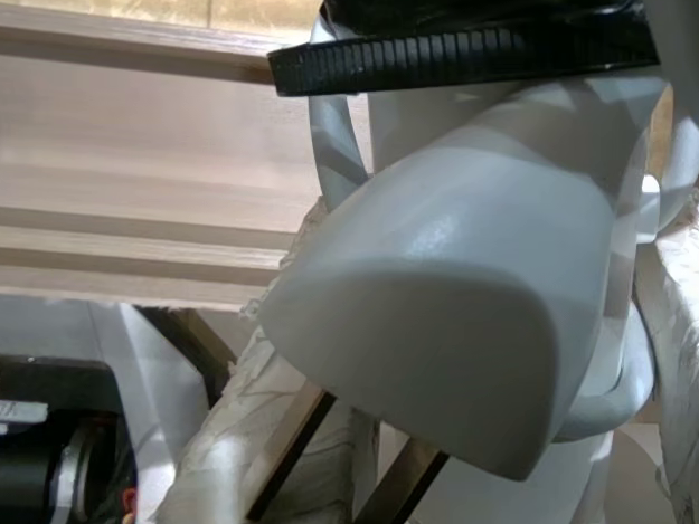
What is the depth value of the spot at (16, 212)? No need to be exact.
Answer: About 75 centimeters
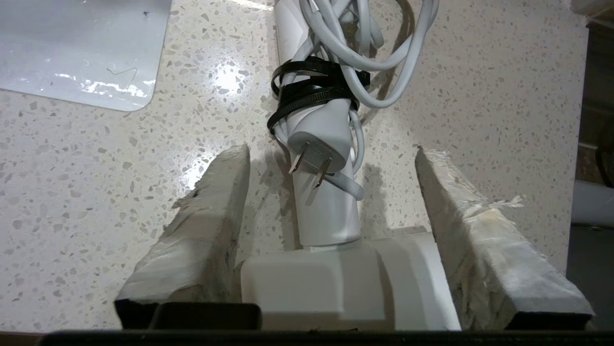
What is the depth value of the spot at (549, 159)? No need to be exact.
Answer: About 26 centimeters
